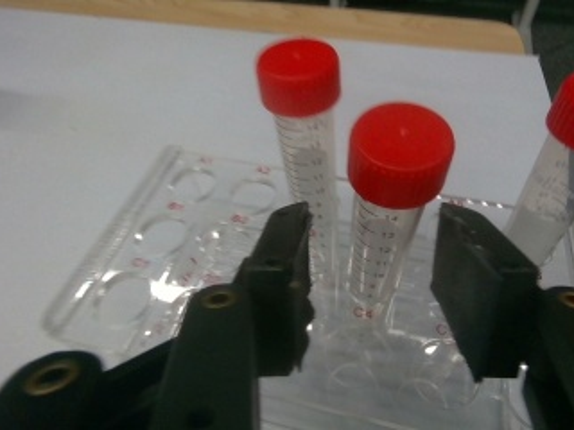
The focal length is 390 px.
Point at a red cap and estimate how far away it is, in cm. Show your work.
Pixel: (402, 137)
Opposite edges: (386, 207), (411, 104)
Size in the image = √((411 − 386)² + (207 − 104)²) = 106 px
True size ≈ 2.2 cm
Distance = focal length × true size / size in the image = 390 × 2.2 / 106 = 8.1 cm
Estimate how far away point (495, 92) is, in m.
0.291
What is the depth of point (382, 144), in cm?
7.4
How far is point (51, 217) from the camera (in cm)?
22.5
